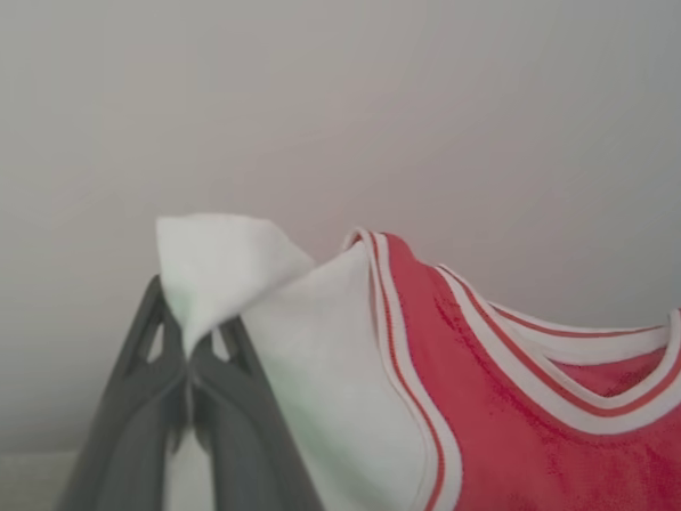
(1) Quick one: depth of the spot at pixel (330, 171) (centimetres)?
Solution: 30.8 centimetres
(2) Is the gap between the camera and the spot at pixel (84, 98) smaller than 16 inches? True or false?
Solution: true
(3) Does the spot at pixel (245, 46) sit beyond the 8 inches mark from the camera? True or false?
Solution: true
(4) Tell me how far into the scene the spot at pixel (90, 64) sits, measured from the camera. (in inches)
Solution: 9.5 inches
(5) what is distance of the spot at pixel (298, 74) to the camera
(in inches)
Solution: 10.7 inches
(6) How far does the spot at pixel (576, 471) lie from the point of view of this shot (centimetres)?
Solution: 26.1 centimetres
